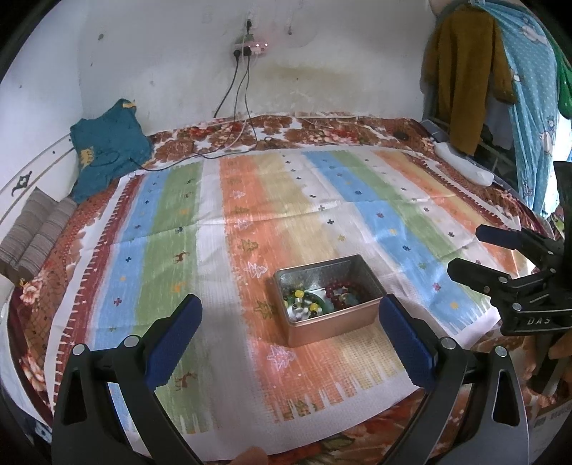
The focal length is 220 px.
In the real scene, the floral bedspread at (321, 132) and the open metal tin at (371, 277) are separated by 863 mm, point to point.
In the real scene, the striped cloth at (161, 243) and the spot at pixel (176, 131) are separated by 766 mm, point to point.
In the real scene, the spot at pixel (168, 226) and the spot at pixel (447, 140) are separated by 1440 mm, point to point.
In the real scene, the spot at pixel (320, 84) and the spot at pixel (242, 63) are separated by 422 mm, point to point.
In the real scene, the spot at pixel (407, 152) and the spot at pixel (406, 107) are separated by 479 mm, point to point.
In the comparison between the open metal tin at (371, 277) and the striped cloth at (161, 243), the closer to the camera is the open metal tin.
